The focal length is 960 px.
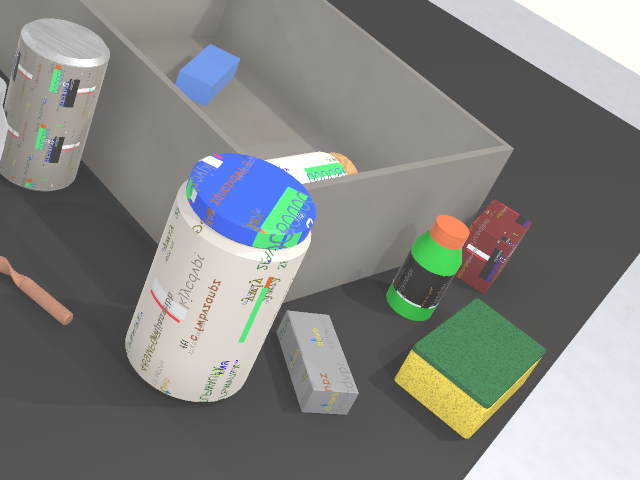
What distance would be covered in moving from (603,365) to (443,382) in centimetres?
209.3

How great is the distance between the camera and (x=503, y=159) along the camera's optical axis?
87.0 centimetres

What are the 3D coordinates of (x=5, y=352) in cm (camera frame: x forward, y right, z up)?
(61.3, -20.2, -7.2)

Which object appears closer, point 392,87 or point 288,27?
point 392,87

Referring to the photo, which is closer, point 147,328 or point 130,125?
point 147,328

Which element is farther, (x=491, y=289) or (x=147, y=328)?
(x=491, y=289)

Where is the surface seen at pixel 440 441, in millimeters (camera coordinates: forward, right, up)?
(703, 89, -148)

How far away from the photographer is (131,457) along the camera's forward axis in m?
0.58

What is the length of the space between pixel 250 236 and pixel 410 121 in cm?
41.3

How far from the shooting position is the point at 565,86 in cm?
144.1

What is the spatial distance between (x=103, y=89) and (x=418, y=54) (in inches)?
25.06

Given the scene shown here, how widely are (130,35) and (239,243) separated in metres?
0.53

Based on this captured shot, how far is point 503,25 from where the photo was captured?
481.1cm

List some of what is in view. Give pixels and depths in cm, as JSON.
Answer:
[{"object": "box", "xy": [316, 363], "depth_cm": 68.2}, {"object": "bottle", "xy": [428, 269], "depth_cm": 78.2}]

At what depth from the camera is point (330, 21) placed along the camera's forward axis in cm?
98.3

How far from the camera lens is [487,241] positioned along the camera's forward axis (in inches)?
34.02

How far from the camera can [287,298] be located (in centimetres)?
76.3

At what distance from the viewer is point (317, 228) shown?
0.72 meters
